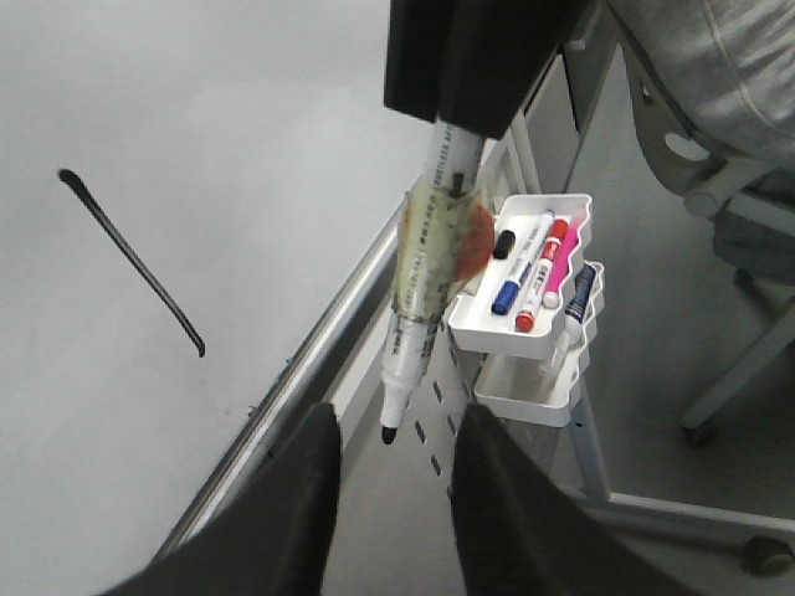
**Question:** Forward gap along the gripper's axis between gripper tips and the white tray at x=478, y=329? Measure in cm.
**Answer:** around 34cm

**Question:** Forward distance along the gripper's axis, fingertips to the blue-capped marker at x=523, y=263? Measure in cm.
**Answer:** around 42cm

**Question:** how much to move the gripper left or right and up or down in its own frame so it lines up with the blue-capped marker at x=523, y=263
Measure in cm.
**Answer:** right: 12cm, down: 11cm

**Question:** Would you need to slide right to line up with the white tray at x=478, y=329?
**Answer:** yes

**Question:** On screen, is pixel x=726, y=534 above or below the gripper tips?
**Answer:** below

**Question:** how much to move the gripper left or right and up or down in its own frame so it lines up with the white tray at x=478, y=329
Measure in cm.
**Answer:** right: 7cm, down: 14cm

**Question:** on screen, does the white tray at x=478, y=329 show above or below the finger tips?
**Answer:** above

